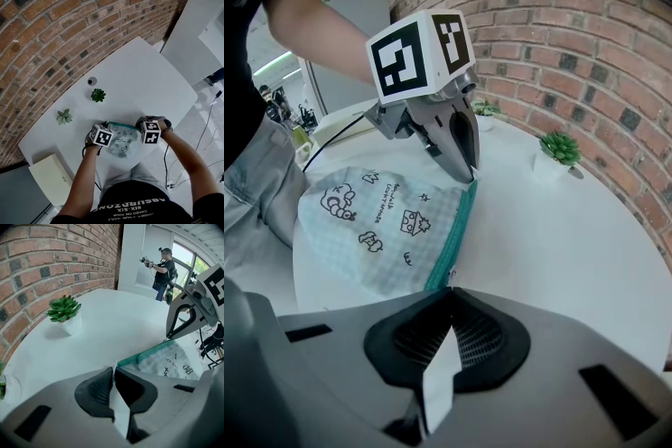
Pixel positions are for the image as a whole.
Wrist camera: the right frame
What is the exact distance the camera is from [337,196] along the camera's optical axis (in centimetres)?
11.1

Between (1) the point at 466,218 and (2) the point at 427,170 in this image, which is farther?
(2) the point at 427,170

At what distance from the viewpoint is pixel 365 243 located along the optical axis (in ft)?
0.356

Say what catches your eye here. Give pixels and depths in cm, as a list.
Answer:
- teal zipper (455,234): 13.3 cm

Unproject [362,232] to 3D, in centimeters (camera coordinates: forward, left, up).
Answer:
(11.2, 7.7, -0.8)

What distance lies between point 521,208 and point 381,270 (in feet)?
0.596

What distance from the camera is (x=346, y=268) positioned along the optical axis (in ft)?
0.344

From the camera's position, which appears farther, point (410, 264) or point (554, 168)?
point (554, 168)

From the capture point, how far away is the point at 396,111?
4.10 inches

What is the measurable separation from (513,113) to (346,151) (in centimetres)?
49.9

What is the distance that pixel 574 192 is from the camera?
19.2 centimetres

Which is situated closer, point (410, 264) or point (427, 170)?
point (410, 264)

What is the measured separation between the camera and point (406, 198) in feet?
0.447

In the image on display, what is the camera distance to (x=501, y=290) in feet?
0.388

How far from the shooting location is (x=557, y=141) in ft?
0.478

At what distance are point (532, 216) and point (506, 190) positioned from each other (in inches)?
2.18

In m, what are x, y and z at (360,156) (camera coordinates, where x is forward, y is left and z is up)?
(0.261, 0.199, 0.152)

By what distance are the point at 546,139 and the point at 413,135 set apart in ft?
0.950
